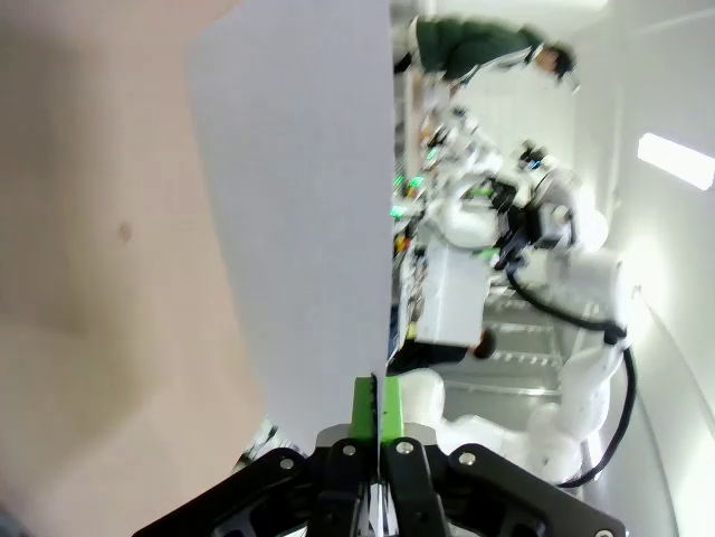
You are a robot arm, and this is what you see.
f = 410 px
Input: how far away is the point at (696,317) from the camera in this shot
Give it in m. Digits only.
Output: 2.00
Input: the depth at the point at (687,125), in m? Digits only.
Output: 2.02
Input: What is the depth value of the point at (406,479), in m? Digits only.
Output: 0.09
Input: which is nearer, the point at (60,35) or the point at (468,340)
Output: point at (60,35)
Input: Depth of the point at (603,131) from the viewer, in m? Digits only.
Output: 3.56
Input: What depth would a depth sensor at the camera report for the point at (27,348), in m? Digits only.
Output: 0.20
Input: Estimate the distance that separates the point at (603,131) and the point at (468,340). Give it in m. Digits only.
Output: 2.95
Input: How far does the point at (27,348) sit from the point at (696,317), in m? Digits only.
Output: 3.08
